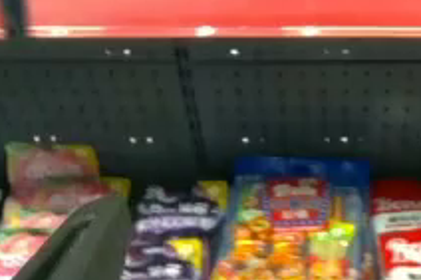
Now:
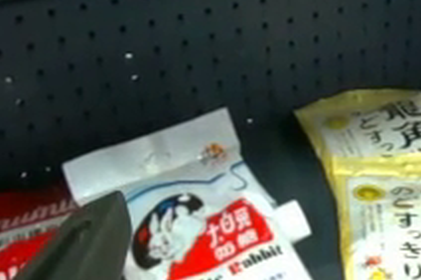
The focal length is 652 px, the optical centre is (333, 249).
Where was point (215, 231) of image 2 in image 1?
out of view
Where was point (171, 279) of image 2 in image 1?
out of view
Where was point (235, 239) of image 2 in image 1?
out of view
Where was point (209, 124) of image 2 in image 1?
out of view
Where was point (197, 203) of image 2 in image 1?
out of view
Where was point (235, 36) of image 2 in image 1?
out of view
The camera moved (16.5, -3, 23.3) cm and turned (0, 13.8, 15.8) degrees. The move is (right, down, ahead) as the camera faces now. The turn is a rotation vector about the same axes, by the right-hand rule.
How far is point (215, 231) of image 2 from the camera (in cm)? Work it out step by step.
In image 1: out of view, so can't triangulate
Depth ~ 49.1 cm
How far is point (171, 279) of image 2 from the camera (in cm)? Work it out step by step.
In image 1: out of view, so can't triangulate
Depth ~ 46.6 cm
